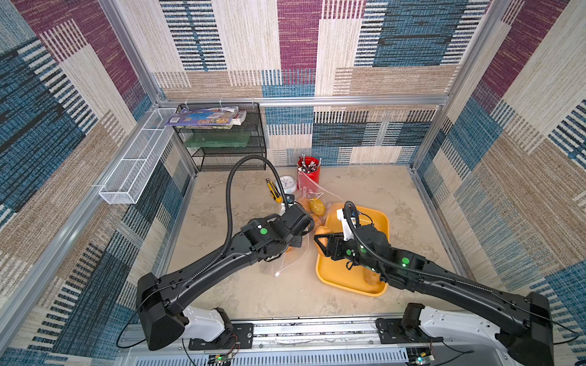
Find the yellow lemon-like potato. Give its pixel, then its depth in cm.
(317, 207), 95.9 cm
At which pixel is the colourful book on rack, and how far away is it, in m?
(217, 117), 0.832 m
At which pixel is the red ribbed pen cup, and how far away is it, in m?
(308, 167), 1.013 m
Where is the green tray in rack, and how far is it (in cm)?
(219, 139), 98.3 cm
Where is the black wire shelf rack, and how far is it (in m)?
(222, 136), 1.058 m
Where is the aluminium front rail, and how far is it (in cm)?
(338, 342), 74.2 cm
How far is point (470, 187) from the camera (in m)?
0.881
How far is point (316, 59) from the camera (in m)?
0.841
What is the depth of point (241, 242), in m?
0.481
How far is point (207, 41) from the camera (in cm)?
78.5
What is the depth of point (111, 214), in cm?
71.5
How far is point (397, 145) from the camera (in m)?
1.185
